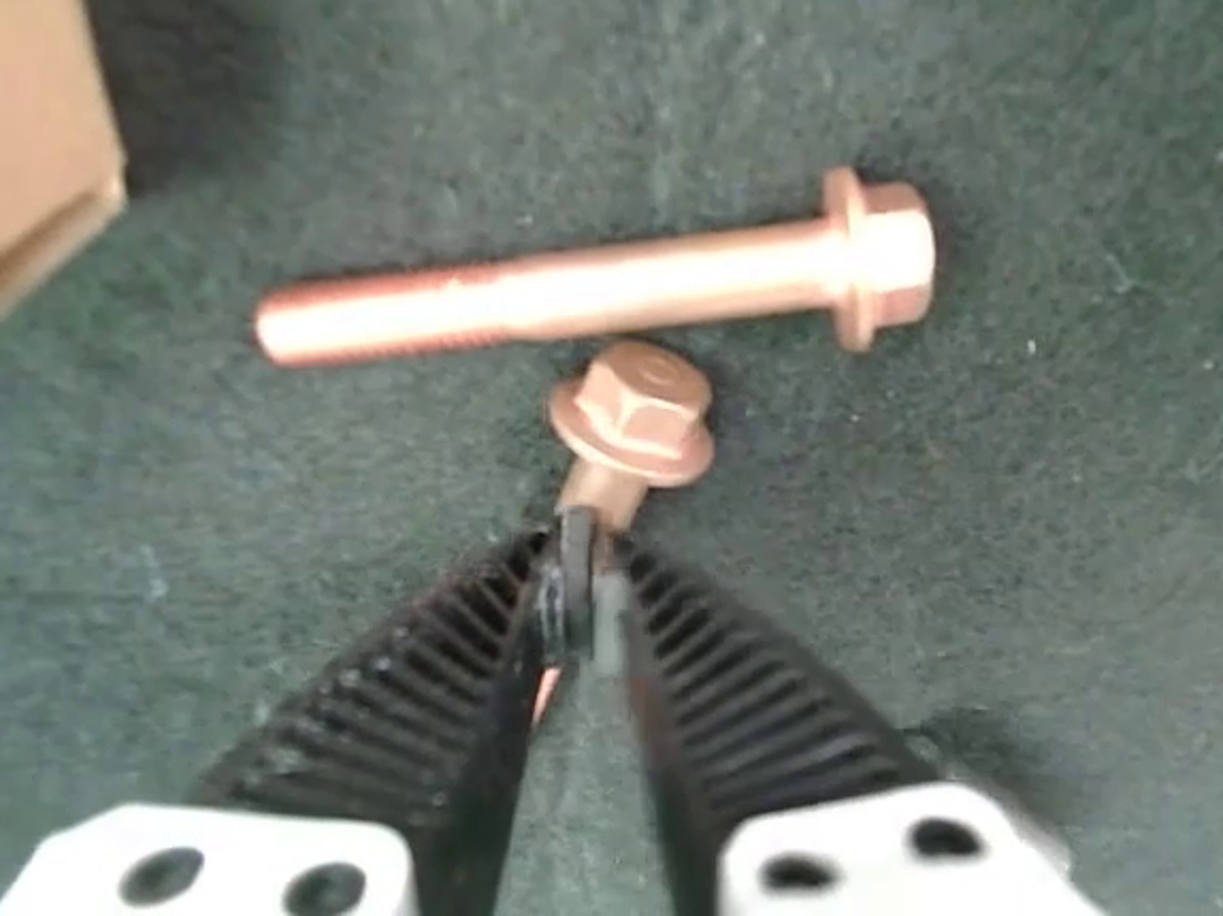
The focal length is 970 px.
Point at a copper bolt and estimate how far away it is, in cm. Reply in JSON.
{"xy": [627, 416], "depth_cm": 11.3}
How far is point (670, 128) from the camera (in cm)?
10.9
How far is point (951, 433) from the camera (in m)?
0.131
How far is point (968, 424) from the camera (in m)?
0.130
